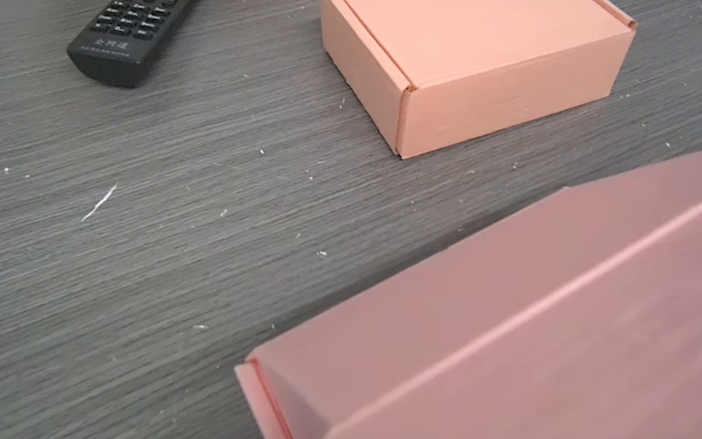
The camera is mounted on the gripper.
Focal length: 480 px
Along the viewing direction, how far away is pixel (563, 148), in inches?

10.8 in

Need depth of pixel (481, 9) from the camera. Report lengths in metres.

0.276 m

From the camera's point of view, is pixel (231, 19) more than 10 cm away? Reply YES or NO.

YES

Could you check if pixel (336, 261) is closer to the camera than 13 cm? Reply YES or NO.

NO

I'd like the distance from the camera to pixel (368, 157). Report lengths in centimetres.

26.4 cm

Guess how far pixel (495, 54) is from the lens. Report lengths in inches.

9.9 in

